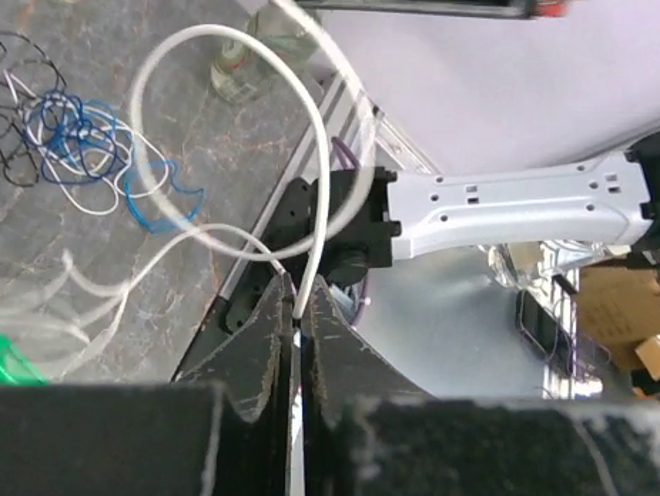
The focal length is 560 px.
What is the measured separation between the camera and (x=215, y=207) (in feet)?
1.735

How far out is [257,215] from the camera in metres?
0.562

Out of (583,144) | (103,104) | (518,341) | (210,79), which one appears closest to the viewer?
(103,104)

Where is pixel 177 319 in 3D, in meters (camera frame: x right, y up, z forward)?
(-0.128, -0.060, 0.466)

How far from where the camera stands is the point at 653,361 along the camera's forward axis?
2872 mm

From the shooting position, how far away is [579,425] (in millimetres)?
34

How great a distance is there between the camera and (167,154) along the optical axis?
50.8 centimetres

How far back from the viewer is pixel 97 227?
0.441 m

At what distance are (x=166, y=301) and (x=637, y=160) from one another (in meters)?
0.390

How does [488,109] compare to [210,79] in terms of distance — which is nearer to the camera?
[210,79]

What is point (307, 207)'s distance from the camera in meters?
0.596

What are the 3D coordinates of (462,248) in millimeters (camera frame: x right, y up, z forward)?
(186, 0, 796)

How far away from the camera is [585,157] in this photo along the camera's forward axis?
0.735 metres

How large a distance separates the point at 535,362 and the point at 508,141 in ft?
1.067

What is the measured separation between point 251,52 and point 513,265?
1.739 ft

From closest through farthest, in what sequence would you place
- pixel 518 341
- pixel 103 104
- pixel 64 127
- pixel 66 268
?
pixel 66 268 → pixel 64 127 → pixel 103 104 → pixel 518 341

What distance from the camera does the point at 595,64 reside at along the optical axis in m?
0.640

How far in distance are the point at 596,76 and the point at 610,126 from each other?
74mm

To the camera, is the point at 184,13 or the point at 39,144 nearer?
the point at 39,144

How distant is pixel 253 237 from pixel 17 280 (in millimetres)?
215

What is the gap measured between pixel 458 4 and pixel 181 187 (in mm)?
376

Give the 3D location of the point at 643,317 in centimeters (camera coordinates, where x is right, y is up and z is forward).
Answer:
(147.0, -32.2, 269.3)

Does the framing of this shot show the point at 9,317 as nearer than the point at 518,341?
Yes
